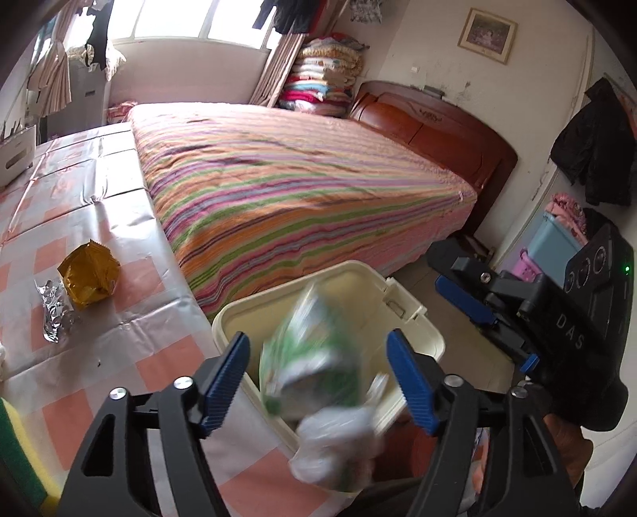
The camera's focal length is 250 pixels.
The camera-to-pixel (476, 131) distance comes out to 147.2 centimeters.
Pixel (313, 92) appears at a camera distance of 203.0 centimeters.
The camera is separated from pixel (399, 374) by 9.3 centimeters.
